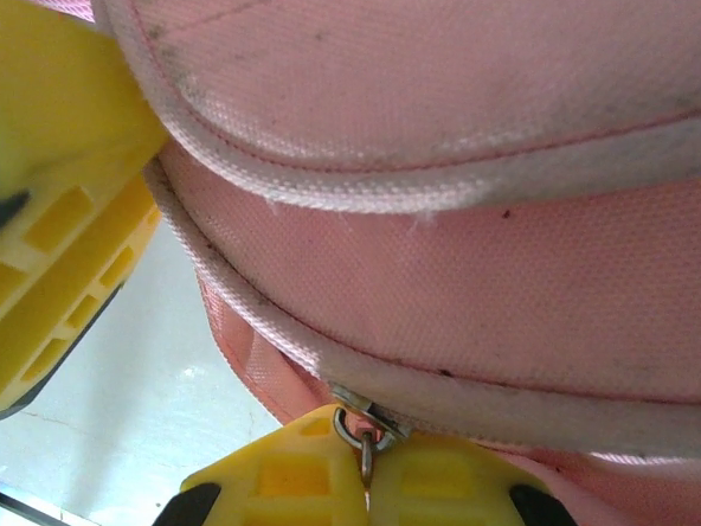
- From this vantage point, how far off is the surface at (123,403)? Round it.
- approx. 24 cm
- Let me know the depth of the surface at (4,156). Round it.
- approx. 5 cm
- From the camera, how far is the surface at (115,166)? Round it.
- approx. 6 cm
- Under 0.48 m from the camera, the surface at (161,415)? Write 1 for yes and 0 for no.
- 1
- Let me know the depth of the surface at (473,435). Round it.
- approx. 6 cm
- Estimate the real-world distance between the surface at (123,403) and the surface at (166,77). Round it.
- approx. 22 cm
